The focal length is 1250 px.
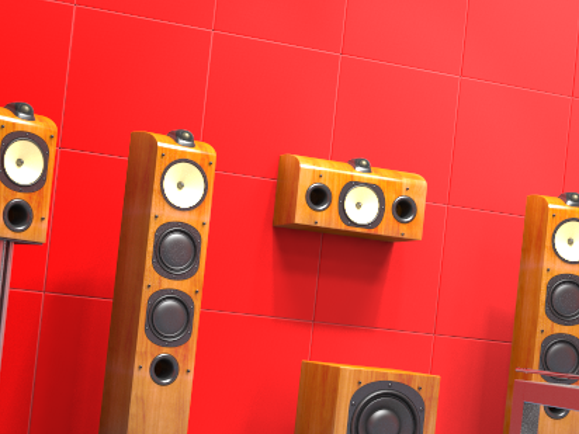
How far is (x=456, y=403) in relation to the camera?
15.7 ft

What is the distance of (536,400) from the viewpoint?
4.77ft

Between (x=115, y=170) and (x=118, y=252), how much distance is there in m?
0.46

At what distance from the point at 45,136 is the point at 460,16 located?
6.09 feet

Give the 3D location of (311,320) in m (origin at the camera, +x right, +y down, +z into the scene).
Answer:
(0.08, 0.38, 4.59)

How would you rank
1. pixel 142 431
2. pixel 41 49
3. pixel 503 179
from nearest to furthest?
pixel 142 431 → pixel 41 49 → pixel 503 179

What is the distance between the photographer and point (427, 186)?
188 inches

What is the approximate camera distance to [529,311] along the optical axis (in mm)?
4434

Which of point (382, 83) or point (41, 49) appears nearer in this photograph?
point (41, 49)

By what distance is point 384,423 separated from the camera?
400 centimetres

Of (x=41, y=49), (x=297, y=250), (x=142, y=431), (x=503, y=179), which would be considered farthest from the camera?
(x=503, y=179)

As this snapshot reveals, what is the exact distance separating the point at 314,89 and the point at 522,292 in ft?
3.50

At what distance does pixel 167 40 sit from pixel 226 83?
0.26 metres

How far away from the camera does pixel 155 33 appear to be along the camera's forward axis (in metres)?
4.44

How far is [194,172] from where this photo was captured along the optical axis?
12.8 feet

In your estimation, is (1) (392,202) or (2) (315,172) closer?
(2) (315,172)

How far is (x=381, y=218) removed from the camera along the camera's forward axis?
446 centimetres

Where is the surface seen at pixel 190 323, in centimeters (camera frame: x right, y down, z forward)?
(-31, 33, 388)

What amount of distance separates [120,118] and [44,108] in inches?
10.5

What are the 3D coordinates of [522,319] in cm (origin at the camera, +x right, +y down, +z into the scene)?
(84, 37, 449)

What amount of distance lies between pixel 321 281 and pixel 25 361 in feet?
3.67

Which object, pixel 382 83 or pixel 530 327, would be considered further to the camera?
pixel 382 83

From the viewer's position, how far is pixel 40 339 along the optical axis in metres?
4.24
